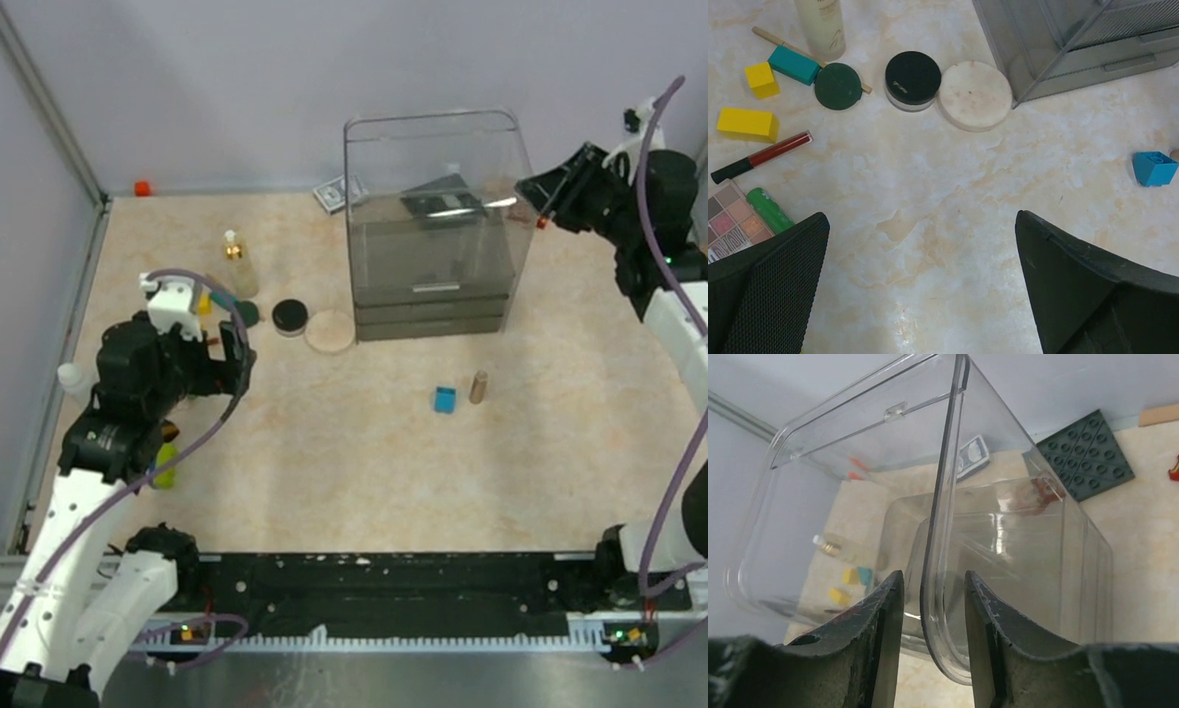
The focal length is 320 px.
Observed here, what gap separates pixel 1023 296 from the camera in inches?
13.55

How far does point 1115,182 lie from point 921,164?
0.767 ft

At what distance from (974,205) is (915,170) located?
2.94 inches

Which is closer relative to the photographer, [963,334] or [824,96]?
[963,334]

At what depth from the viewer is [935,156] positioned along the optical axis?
36.3cm

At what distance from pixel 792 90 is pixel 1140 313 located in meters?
0.37

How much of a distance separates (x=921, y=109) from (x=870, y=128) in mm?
63

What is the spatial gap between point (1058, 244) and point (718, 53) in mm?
407

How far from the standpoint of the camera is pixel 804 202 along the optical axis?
32.3 centimetres

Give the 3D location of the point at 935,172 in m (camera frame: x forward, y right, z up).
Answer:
(0.358, -0.010, 0.005)

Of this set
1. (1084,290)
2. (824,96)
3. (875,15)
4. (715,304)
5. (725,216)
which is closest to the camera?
(715,304)

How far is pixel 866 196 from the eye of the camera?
13.28 inches

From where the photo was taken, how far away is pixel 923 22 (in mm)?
403

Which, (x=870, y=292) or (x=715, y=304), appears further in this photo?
(x=870, y=292)

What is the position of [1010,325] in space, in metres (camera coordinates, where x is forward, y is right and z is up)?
(0.334, 0.068, -0.151)

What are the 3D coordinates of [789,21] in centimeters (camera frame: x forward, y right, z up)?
(36.8, -18.3, 18.3)

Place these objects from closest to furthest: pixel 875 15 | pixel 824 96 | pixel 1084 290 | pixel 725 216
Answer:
pixel 1084 290 < pixel 725 216 < pixel 824 96 < pixel 875 15

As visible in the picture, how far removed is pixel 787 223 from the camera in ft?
0.99

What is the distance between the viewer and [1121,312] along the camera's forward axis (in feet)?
0.24

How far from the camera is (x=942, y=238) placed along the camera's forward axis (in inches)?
13.47

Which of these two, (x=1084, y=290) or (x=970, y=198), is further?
(x=970, y=198)

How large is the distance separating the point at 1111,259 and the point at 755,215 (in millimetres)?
314

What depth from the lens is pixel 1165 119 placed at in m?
0.44
